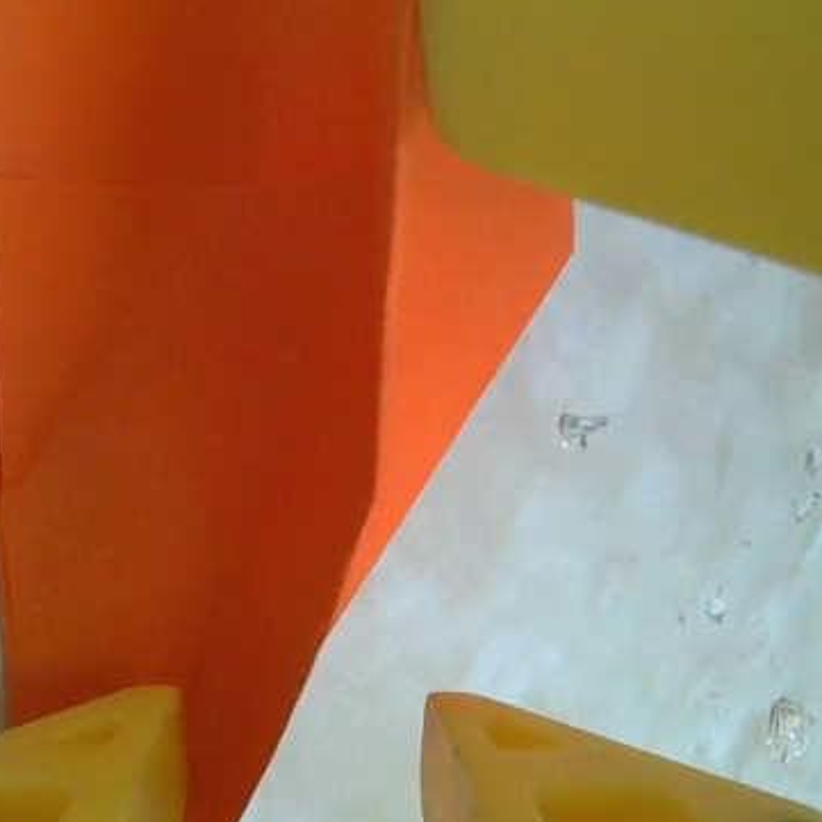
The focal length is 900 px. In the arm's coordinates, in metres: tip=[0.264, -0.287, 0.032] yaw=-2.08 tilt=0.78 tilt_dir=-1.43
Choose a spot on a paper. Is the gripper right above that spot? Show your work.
Paper: at (176, 308)
Where the gripper would land: (256, 708)
Error right in the picture ~ -0.010 m
Error up in the picture ~ 0.045 m
Picture right, in the arm's axes = (cos(yaw), sin(yaw)) = (cos(-2.08), sin(-2.08)) = (-0.487, -0.873)
Picture up, in the arm's axes = (-sin(yaw), cos(yaw)) = (0.873, -0.487)
Move = error right * picture right + error up * picture up = -0.010 * (-0.487, -0.873) + 0.045 * (0.873, -0.487) = (0.044, -0.013) m
New position = tip + move = (0.264, -0.287) + (0.044, -0.013) = (0.308, -0.300) m
Length of the move = sqrt(0.044**2 + (-0.013)**2) = 0.046 m
Lined up (within 0.02 m)? 0.046 >= 0.02, so no
